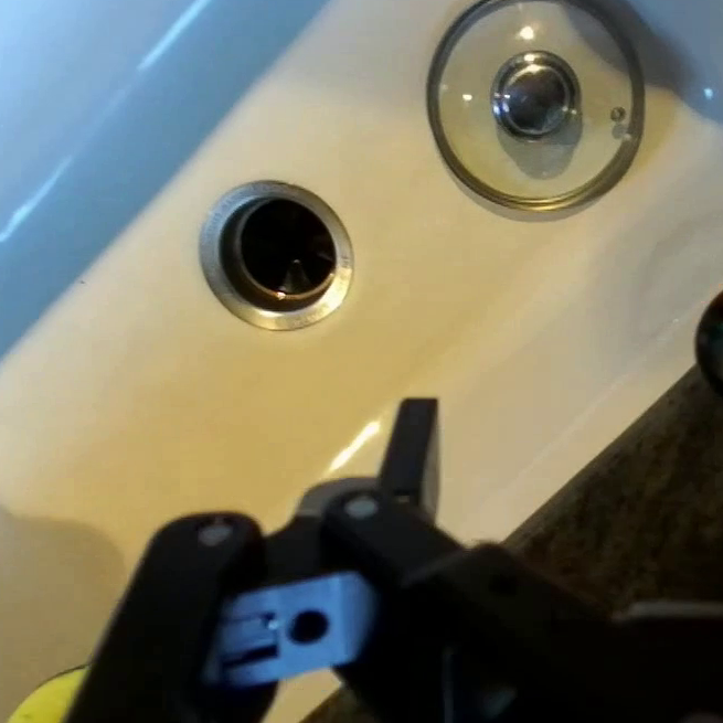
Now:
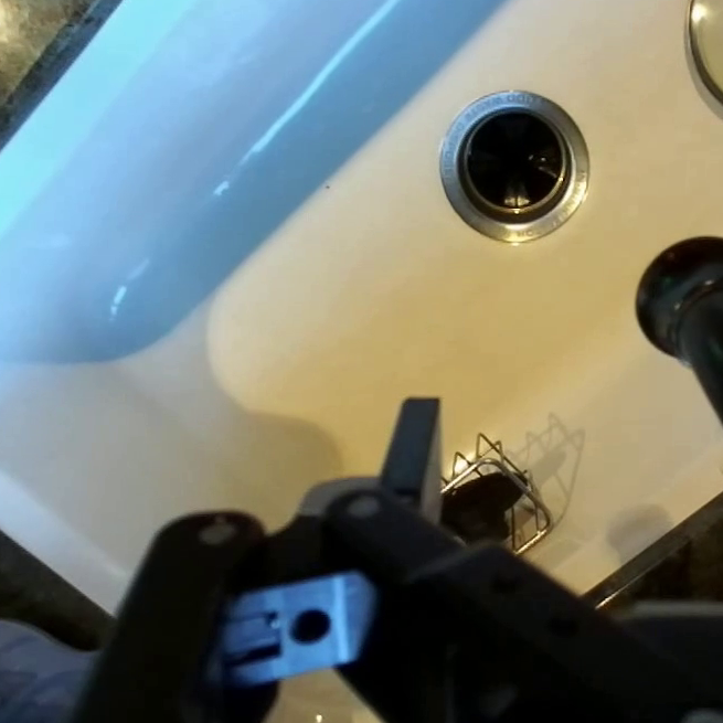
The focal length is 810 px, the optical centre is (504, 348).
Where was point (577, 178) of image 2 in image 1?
[343, 264]
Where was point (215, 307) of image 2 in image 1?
out of view
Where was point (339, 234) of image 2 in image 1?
[98, 330]
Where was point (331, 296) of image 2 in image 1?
[96, 393]
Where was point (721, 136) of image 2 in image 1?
[478, 219]
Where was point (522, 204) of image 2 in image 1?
[288, 292]
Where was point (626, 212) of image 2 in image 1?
[393, 297]
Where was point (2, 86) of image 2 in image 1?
out of view
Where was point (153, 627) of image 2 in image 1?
on the gripper
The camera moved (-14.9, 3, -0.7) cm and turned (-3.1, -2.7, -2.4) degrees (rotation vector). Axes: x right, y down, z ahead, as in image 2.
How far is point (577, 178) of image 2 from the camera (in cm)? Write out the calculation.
Same point in image 1: (343, 264)
Lens distortion: small
With the camera's turn undone = (343, 264) rotated by (3.1, 2.7, 2.4) degrees = (386, 214)
Shift in x = 386 - 577 = -191 px
Pixels from centre = 386 - 504 = -118 px
Depth = (focal length × move right - pixels from centre × move ahead) / shift = (810 × (-14.9) - (-118) × (-0.7)) / (-191) = (-12069 - 82.6) / (-191) = -12151.6 / (-191) = 63.6 cm
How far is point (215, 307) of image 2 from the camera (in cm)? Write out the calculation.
Same point in image 1: out of view, so can't triangulate
Estimated depth ≈ 65.4 cm
